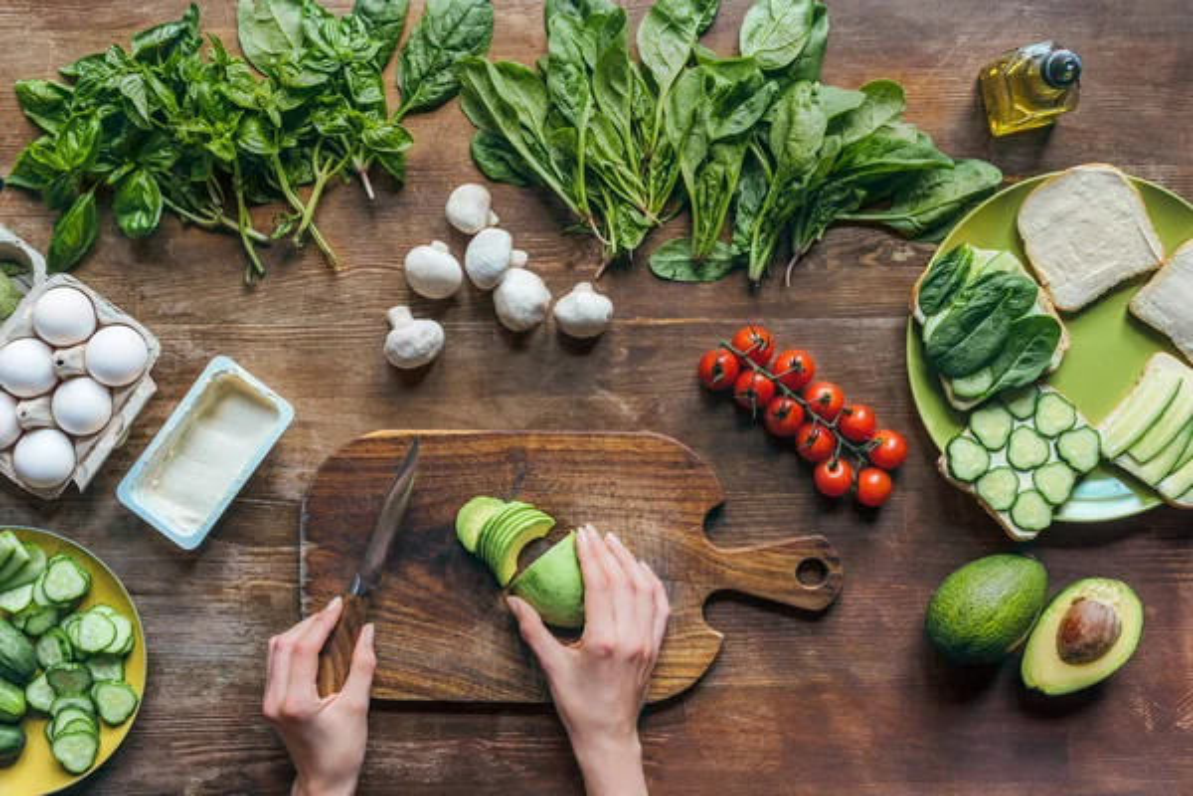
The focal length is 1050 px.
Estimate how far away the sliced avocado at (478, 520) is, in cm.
213.5
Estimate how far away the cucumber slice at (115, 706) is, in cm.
213.5
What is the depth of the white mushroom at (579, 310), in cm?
217.6
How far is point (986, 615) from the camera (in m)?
2.088
